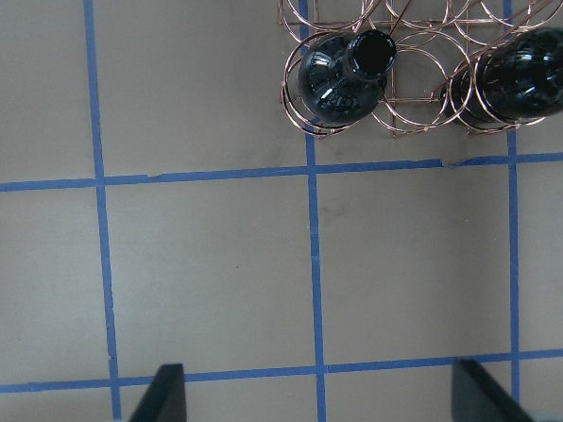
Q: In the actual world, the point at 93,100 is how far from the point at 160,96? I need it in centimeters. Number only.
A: 7.5
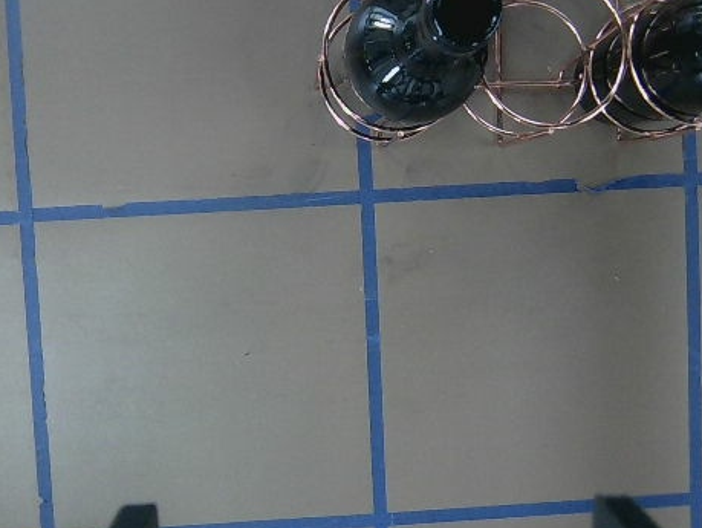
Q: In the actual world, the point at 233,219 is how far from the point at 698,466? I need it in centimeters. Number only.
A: 39.3
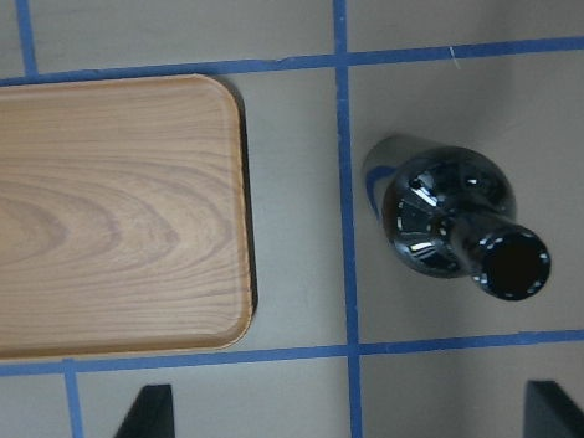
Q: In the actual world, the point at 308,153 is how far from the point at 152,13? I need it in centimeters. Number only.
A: 16.3
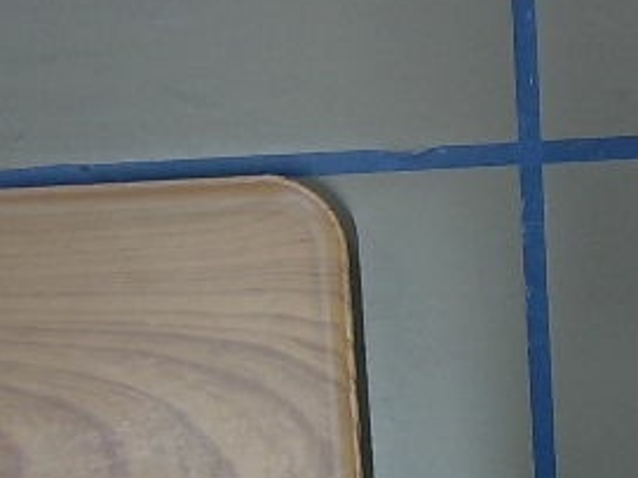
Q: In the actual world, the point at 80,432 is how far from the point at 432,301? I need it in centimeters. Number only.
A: 16.6
